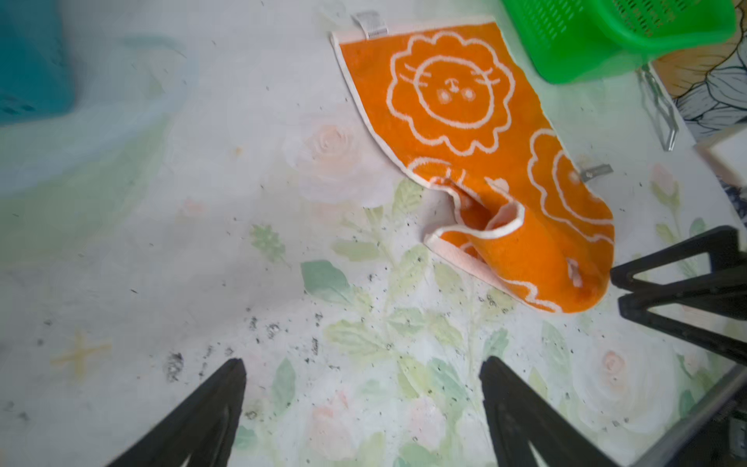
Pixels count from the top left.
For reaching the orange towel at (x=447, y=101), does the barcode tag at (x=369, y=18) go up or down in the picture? down
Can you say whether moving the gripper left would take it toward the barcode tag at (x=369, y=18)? no
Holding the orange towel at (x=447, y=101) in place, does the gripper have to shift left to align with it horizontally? no
